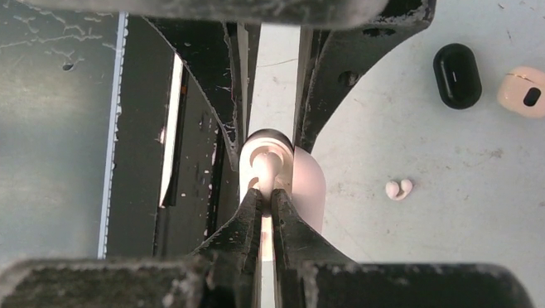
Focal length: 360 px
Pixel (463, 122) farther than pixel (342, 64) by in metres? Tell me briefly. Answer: About 0.268 m.
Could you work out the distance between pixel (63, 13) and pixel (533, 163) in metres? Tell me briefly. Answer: Estimated: 0.547 m.
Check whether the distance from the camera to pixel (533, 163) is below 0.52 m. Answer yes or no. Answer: yes
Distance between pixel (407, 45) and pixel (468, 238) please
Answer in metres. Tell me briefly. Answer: Looks like 0.217 m.
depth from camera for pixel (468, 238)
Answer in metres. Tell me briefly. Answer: 0.384 m.
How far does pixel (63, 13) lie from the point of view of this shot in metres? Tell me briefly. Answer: 0.407 m from the camera.
